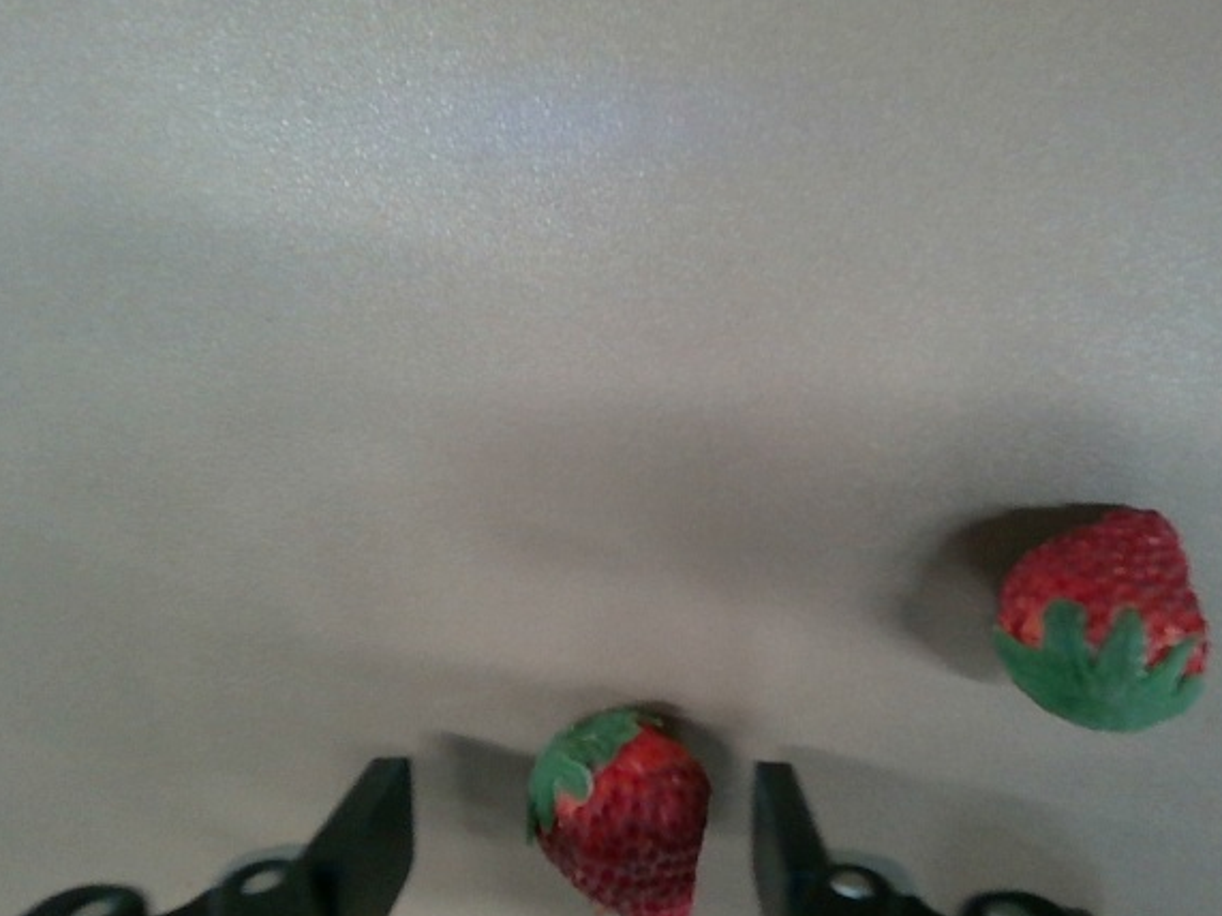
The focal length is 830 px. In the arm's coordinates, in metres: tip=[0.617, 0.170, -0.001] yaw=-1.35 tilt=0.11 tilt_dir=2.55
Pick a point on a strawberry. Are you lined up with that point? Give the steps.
Strawberry: pixel (617, 788)
Spot straight below the gripper: (588, 799)
Offset right in the picture: about 0.008 m
Offset up in the picture: about 0.015 m
Picture right, in the arm's axes = (cos(yaw), sin(yaw)) = (cos(-1.35), sin(-1.35)) = (0.219, -0.976)
Picture up, in the arm's axes = (-sin(yaw), cos(yaw)) = (0.976, 0.219)
Move = offset right * picture right + offset up * picture up = 0.008 * (0.219, -0.976) + 0.015 * (0.976, 0.219) = (0.016, -0.005) m
Target = tip + move = (0.617, 0.170) + (0.016, -0.005) = (0.633, 0.165) m
Distance to move = sqrt(0.016^2 + (-0.005)^2) = 0.017 m
Lined up (within 0.02 m)? 0.017 < 0.02, so yes
